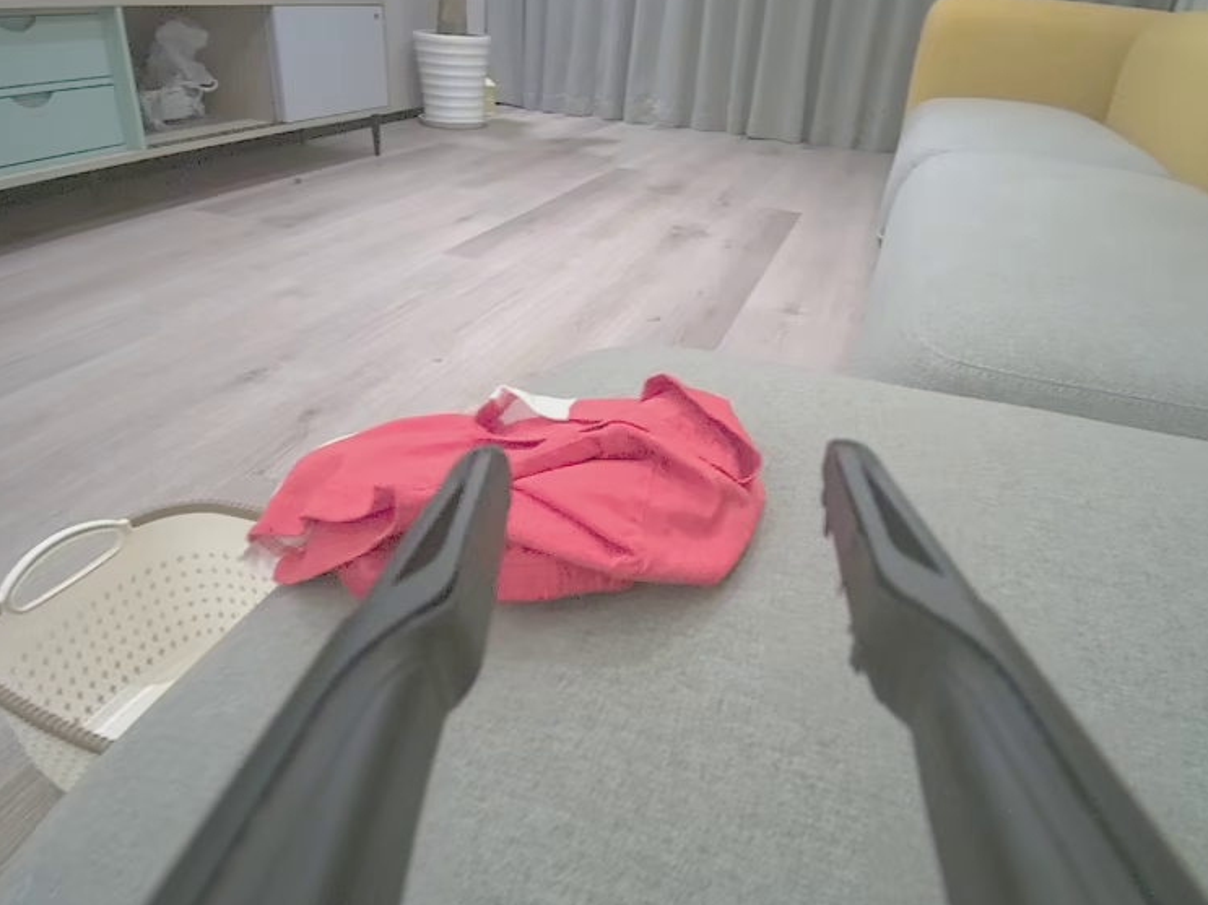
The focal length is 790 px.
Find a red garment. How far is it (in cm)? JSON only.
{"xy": [634, 509], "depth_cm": 31.8}
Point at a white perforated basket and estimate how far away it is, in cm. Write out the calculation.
Position in the image: (78, 652)
Edge pixels: (5, 713), (218, 504)
Apparent size = √((218 − 5)² + (713 − 504)²) = 298 px
Physical size ≈ 23.7 cm
Distance from the camera = focal length × physical size ÷ apparent size = 790 × 23.7 ÷ 298 = 62.8 cm
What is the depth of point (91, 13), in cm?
172.3
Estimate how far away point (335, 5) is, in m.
2.40
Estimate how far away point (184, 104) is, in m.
2.23
